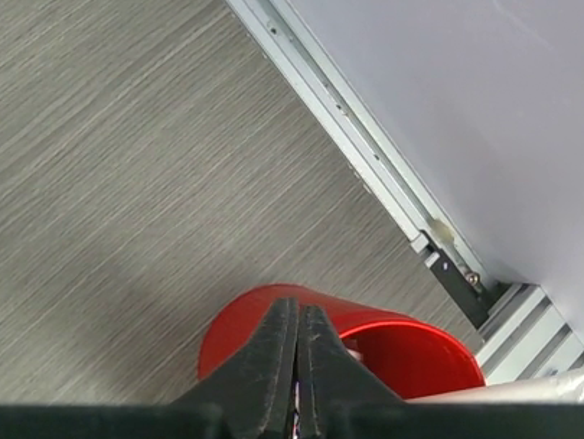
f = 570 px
Of the red cup at x=398, y=345 and the surface at x=188, y=197, the one sitting further away is the surface at x=188, y=197.
Straight-line distance, the red cup at x=398, y=345 to the surface at x=188, y=197: 6.1 inches.
Of the surface at x=279, y=215 and the surface at x=532, y=288, the one nearer the lens is the surface at x=279, y=215.
The straight-line distance between the surface at x=261, y=215 and the surface at x=279, y=215 is 0.5 inches.
From the lens, the surface at x=18, y=231 is about 12.6 inches away.
The distance from the camera to the surface at x=133, y=113 comes out to 13.4 inches.
